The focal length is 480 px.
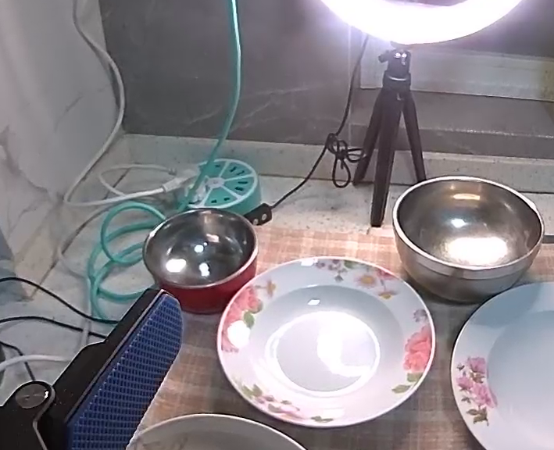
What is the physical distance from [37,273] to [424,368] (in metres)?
0.45

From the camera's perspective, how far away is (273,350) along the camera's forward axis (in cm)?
41.3

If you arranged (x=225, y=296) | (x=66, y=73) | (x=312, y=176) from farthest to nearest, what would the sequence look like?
(x=312, y=176)
(x=66, y=73)
(x=225, y=296)

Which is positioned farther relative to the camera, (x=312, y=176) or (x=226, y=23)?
(x=312, y=176)

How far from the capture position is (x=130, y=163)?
2.402 ft

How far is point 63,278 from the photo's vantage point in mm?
554

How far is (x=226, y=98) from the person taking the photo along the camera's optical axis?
64.6 centimetres

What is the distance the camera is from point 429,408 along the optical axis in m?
0.35

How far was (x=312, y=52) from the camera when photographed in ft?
1.88

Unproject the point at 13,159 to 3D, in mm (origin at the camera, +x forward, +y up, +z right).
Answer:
(503, 62, -315)

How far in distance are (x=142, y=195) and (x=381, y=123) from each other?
0.29m

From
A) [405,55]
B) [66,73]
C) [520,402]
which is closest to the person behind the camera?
[520,402]

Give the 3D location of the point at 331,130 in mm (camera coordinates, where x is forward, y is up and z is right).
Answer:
(636, 127, 73)

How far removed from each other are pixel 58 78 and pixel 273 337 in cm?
41.8

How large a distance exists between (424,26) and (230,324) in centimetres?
34.7

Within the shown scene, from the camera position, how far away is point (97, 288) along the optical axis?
1.732 feet

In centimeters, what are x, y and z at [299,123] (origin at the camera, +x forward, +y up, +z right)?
(64.1, 13.7, 2.9)

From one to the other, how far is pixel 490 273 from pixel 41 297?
492 millimetres

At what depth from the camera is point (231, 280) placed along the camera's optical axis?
0.42 metres

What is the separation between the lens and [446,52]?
64.1 centimetres

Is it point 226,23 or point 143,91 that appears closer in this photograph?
point 226,23

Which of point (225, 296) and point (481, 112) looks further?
point (481, 112)

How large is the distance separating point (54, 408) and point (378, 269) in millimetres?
386
